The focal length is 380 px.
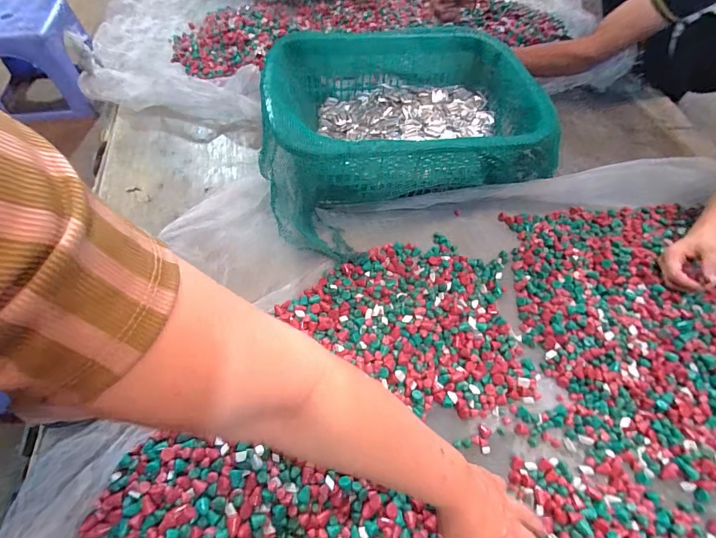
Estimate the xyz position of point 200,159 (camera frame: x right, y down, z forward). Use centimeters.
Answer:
(-30.5, -21.3, 73.4)

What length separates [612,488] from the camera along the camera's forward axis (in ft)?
1.488

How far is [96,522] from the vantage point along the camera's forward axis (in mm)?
400

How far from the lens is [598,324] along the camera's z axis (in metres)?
0.548

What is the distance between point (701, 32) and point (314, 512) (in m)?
1.169

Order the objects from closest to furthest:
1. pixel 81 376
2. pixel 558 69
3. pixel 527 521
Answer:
1. pixel 81 376
2. pixel 527 521
3. pixel 558 69

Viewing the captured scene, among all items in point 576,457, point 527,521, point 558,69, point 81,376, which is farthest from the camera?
point 558,69

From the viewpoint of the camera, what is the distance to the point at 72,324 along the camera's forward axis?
0.463 feet

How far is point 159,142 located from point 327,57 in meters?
0.374

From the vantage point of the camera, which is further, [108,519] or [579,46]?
[579,46]

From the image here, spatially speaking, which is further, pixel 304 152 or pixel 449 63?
pixel 449 63

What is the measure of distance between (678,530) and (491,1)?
1.263 metres

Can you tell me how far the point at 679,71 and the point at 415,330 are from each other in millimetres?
970

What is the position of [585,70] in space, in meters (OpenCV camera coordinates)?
(0.523, -0.456, 0.874)

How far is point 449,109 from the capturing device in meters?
0.745

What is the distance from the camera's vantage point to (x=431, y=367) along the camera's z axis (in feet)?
1.711

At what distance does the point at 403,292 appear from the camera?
22.42 inches

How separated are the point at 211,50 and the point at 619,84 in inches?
39.56

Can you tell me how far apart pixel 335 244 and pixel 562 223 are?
16.19 inches

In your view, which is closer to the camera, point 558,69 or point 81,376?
point 81,376

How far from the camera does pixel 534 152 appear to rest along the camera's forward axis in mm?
632

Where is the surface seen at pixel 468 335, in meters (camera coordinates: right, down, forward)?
(0.158, 0.095, 0.542)

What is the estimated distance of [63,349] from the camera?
0.143m
